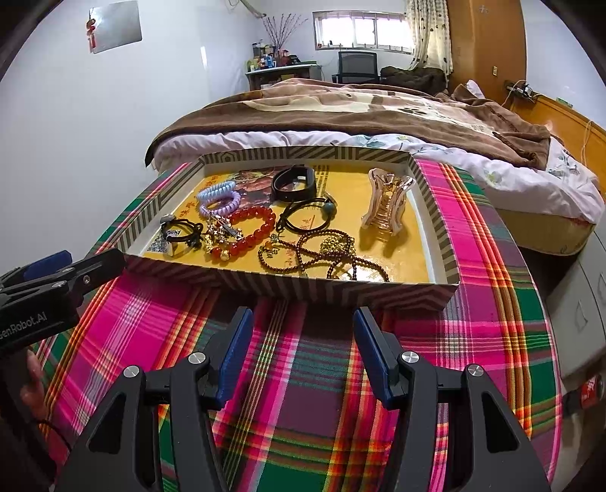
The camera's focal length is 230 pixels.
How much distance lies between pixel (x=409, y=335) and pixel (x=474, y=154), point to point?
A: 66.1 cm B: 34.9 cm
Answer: A
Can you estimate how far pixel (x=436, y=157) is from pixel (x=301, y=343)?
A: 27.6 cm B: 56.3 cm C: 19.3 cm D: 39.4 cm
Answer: B
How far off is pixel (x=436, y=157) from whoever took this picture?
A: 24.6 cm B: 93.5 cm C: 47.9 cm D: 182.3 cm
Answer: C
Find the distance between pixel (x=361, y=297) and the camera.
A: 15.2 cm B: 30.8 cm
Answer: A
